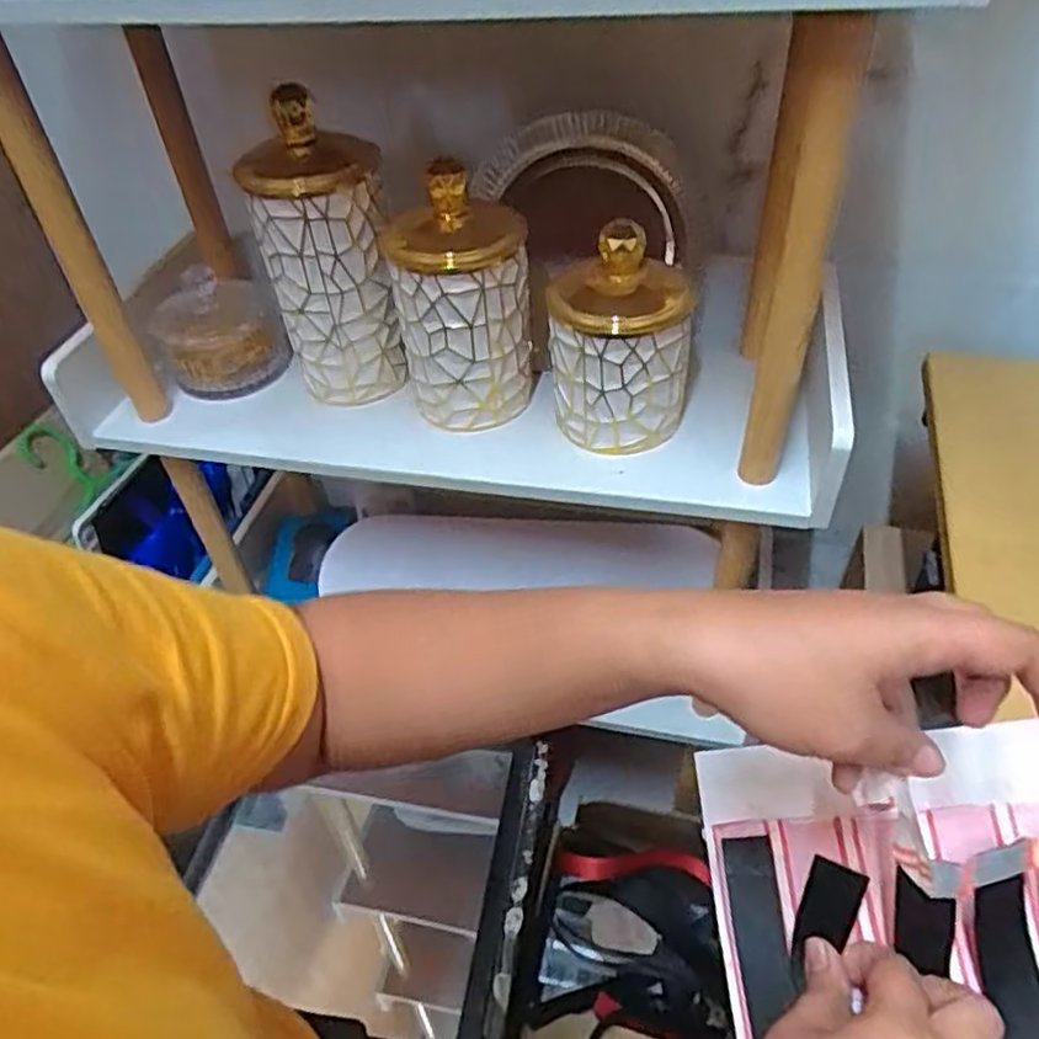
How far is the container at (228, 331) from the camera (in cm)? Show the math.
Endpoints: (147, 331), (285, 331)
True span ≈ 12.2 cm
Span in the image = 285 - 147 = 138 px
Focal length ≈ 790 px
Distance = focal length · true span / span in the image = 790 · 12.2 / 138 = 69.8 cm
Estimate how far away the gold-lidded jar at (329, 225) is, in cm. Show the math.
Endpoints: (279, 83), (385, 397)
True span ≈ 26.5 cm
Span in the image = √((385 - 279)² + (397 - 83)²) = 331 px
Distance = focal length · true span / span in the image = 790 · 26.5 / 331 = 63.2 cm
